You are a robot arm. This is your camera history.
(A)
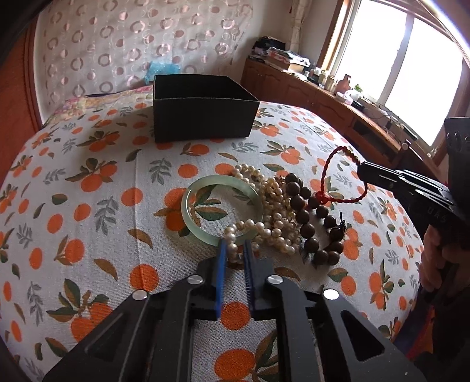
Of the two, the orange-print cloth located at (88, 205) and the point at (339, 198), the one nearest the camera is the orange-print cloth located at (88, 205).
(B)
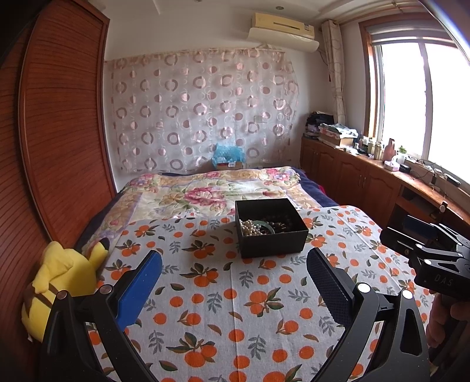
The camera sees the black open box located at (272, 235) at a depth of 12.1 inches.
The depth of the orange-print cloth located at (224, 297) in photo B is 10.1 inches.
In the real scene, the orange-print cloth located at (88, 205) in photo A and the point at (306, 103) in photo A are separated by 62.4 inches, point to point.
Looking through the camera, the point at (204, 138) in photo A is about 8.6 inches away.
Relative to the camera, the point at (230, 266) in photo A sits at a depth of 4.9 inches.
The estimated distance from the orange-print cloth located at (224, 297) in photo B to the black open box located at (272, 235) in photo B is 5.2 inches.
